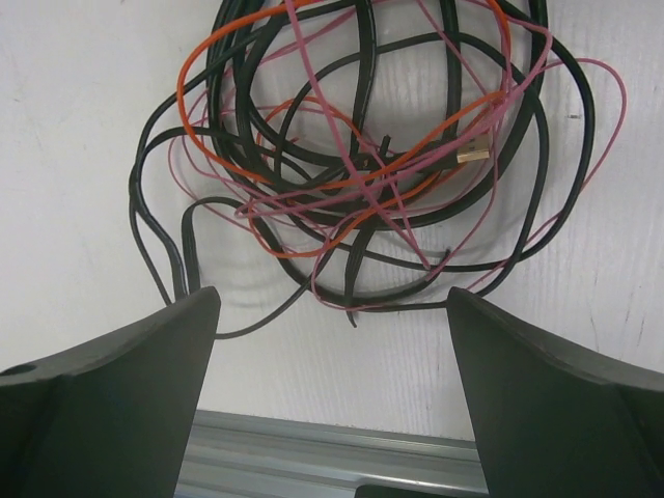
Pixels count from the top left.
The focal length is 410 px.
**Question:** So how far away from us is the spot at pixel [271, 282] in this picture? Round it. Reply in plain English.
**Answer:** Measured from the camera, the spot at pixel [271, 282] is 24 centimetres away.

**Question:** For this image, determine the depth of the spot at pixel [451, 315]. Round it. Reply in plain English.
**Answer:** The distance from the camera to the spot at pixel [451, 315] is 15 centimetres.

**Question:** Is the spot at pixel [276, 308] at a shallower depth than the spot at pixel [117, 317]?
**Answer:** Yes

